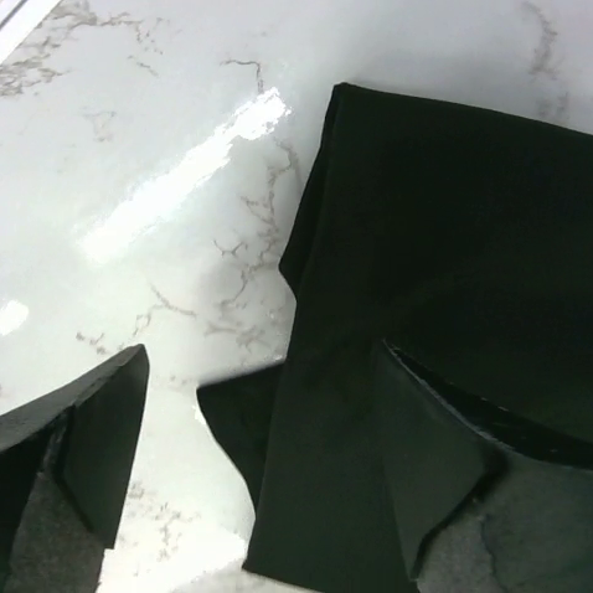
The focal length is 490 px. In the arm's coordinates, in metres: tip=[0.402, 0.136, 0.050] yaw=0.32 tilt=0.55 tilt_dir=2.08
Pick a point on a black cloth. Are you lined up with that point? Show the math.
Black cloth: pixel (474, 238)
Going straight down, the gripper lands at: (270, 312)
Error right in the picture ≈ 0.067 m
Error up in the picture ≈ 0.033 m
Picture right, in the arm's axes = (cos(yaw), sin(yaw)) = (cos(0.32), sin(0.32)) = (0.949, 0.315)
Picture up, in the arm's axes = (-sin(yaw), cos(yaw)) = (-0.315, 0.949)
Move = error right × picture right + error up × picture up = 0.067 × (0.949, 0.315) + 0.033 × (-0.315, 0.949) = (0.053, 0.052) m
New position = tip + move = (0.402, 0.136) + (0.053, 0.052) = (0.455, 0.188) m
Distance to move = √(0.053² + 0.052²) = 0.074 m
Lined up (within 0.02 m)? 0.074 ≥ 0.02, so no
